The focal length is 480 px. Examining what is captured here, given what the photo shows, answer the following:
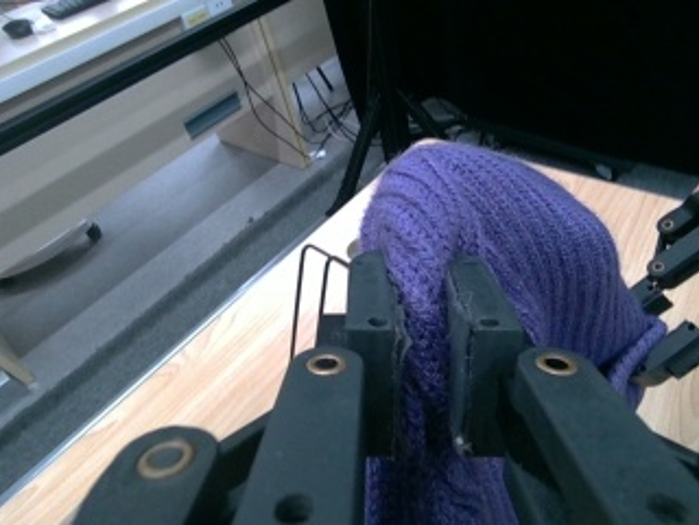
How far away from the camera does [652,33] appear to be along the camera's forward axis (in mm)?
1129

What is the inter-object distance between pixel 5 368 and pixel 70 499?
1079 mm

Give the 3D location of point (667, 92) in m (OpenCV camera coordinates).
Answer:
(0.823, -0.439, 1.191)

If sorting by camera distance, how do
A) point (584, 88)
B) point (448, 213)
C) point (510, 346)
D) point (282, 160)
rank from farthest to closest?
point (282, 160) → point (584, 88) → point (448, 213) → point (510, 346)

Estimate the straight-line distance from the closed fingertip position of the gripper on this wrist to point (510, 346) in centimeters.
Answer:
4.0

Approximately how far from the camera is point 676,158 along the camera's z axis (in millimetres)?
1293

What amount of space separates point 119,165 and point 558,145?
4.438 ft

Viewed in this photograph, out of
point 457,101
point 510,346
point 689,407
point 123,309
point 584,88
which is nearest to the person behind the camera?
point 510,346

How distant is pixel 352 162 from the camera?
1610 millimetres

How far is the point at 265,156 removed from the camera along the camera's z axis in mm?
1994

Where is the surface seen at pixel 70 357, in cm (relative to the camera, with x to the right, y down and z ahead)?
(-81.7, 27.9, 141.2)

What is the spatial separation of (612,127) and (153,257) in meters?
1.531

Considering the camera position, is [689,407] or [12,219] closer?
[689,407]

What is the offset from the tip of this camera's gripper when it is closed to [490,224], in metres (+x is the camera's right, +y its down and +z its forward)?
(0.021, -0.017, 0.001)

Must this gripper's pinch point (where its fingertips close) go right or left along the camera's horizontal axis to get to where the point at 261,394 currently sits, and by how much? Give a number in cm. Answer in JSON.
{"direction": "left", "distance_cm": 10.3}

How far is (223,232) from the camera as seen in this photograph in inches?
66.29

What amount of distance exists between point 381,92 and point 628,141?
30.21 inches

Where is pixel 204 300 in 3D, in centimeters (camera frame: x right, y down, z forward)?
(-44.3, 11.7, 146.6)

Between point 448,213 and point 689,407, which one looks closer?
point 448,213

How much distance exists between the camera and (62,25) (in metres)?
1.245

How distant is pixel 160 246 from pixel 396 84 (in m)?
0.991

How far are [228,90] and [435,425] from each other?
63.58 inches

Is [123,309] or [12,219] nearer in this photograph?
[12,219]

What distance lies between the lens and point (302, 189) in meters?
1.770

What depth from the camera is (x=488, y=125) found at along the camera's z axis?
1.683 meters

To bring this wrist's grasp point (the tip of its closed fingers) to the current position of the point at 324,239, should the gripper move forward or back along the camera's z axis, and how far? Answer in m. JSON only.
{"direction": "forward", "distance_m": 0.523}

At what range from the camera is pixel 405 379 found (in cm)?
9.0
